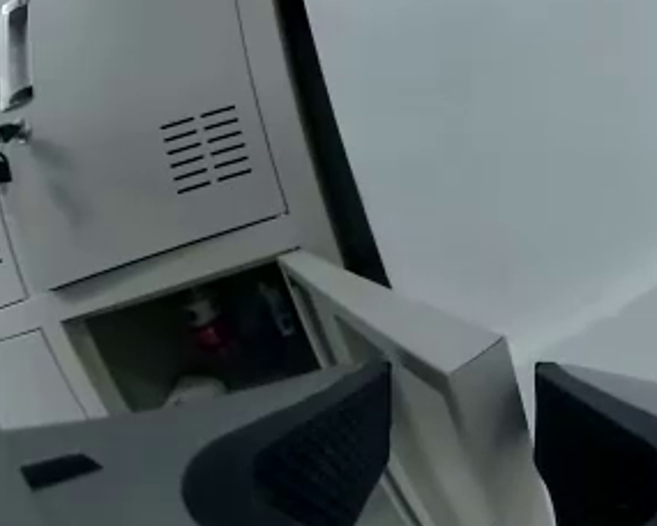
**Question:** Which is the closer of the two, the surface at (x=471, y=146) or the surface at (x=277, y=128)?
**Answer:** The surface at (x=471, y=146).

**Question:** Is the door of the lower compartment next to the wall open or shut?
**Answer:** That door is open.

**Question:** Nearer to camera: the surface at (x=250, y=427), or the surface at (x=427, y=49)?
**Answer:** The surface at (x=250, y=427).

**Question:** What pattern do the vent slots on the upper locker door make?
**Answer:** They are short dark slits arranged in two side-by-side columns.

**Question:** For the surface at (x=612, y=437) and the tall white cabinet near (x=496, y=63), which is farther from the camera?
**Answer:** The tall white cabinet near (x=496, y=63).

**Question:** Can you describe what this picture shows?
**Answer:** A gripper is in front of a pale metal locker cabinet beside a plain wall, with a few items inside one dark compartment.

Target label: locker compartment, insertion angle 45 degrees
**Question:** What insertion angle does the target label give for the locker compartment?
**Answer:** The label gives an insertion angle of 45 degrees.

